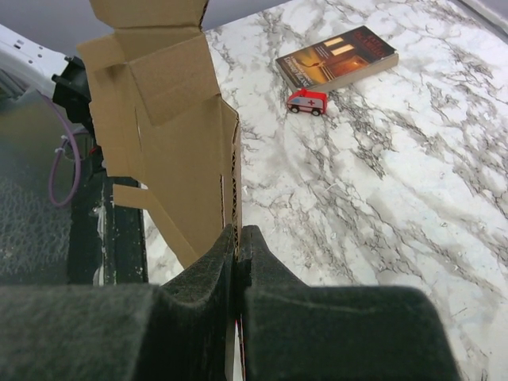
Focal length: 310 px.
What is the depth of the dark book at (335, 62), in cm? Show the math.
Physical size ≈ 20.1 cm
Edges: (287, 81), (387, 43)
Size in the image = √((387 − 287)² + (81 − 43)²) = 107 px
Distance = focal length × physical size ÷ size in the image = 310 × 20.1 ÷ 107 = 58.2 cm
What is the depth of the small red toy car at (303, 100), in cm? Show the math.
Physical size ≈ 6.8 cm
Edges: (288, 99), (326, 104)
Size in the image = √((326 − 288)² + (104 − 99)²) = 38 px
Distance = focal length × physical size ÷ size in the image = 310 × 6.8 ÷ 38 = 55.5 cm
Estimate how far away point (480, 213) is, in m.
0.41
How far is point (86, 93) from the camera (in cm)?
51.3
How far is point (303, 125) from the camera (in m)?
0.55
